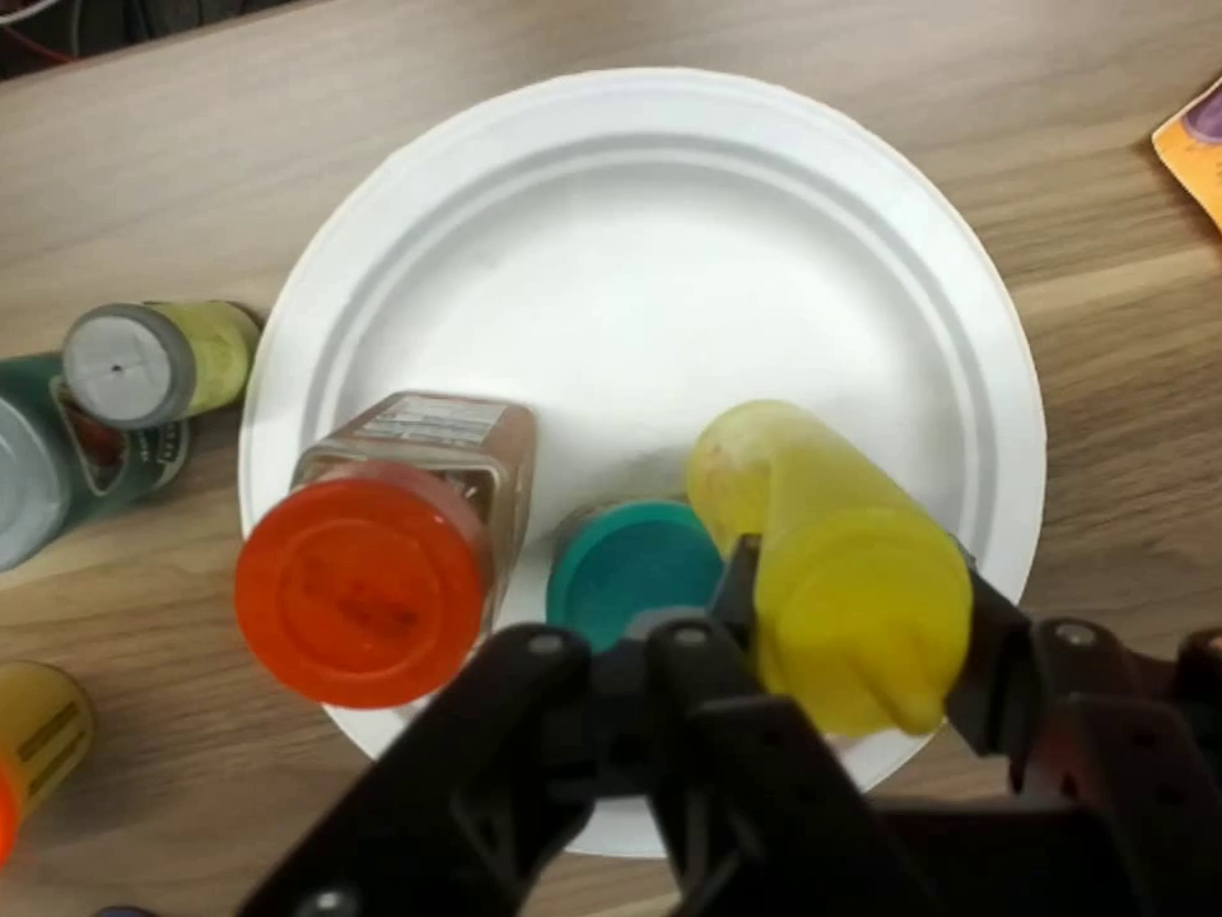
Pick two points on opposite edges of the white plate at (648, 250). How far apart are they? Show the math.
Actual size: about 20.0 cm
Edge pixels: (254, 363), (1017, 323)
Apparent size = sqrt((1017 - 254)^2 + (363 - 323)^2) = 764 px
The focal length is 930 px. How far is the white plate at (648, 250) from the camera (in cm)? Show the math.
Depth = focal length * actual size / apparent size = 930 * 20.0 / 764 = 24.3 cm
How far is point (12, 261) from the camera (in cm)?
25.2
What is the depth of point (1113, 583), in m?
0.285
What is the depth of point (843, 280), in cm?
25.6
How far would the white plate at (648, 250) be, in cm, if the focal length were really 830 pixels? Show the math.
Depth = focal length * actual size / apparent size = 830 * 20.0 / 764 = 21.7 cm
